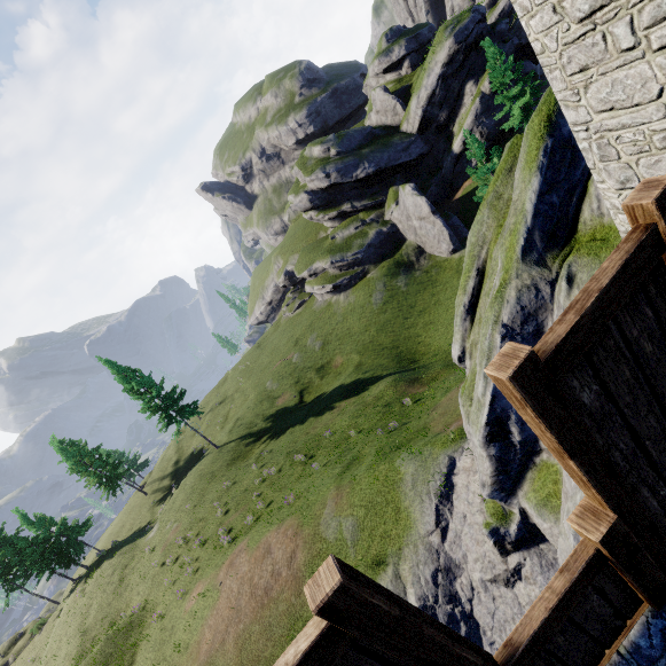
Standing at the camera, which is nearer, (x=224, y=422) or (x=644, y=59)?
(x=644, y=59)

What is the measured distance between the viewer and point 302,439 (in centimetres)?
3152

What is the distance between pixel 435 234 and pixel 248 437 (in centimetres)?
2988

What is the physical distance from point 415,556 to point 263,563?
29.7ft

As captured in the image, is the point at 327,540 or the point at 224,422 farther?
the point at 224,422

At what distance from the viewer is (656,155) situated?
5579 mm

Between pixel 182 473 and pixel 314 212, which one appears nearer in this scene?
pixel 182 473

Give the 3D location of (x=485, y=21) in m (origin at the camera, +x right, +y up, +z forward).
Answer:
(15.13, 30.96, 37.26)

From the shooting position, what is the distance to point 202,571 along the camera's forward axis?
23.9 metres

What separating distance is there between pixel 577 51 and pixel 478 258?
6264mm

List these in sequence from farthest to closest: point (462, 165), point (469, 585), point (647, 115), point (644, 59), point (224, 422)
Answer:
1. point (224, 422)
2. point (462, 165)
3. point (469, 585)
4. point (647, 115)
5. point (644, 59)

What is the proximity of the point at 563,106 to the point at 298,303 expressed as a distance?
5224cm

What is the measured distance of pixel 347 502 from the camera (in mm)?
17789

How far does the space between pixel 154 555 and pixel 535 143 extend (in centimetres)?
3874

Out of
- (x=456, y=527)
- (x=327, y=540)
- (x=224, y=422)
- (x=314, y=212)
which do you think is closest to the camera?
(x=456, y=527)

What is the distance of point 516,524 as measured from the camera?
436 inches

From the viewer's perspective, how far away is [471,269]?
11.3 m

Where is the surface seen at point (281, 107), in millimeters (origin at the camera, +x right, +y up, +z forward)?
(-9434, 40998, 67486)

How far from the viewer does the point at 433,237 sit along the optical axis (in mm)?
41236

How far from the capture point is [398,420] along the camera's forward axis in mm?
24203

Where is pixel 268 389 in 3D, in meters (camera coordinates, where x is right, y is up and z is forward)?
(-7.92, -6.93, 44.86)

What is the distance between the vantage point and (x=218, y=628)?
59.9 feet

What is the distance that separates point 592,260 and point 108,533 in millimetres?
62969
